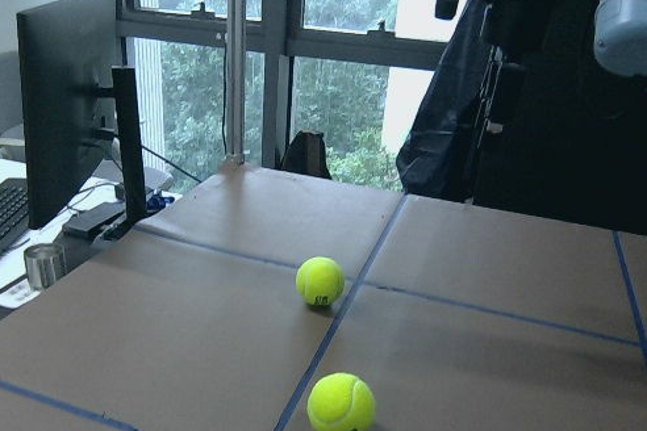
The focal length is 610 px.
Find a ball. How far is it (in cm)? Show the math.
Pixel: (339, 404)
Endpoints: (316, 382), (364, 430)
Span in pixels = sqrt((364 - 316)^2 + (430 - 382)^2) = 68 px
Physical span ≈ 6.6 cm
Depth = focal length * physical span / span in pixels = 610 * 6.6 / 68 = 59.2 cm
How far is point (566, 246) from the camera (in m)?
1.088
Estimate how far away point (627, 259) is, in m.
1.052
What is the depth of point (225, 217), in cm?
111.7
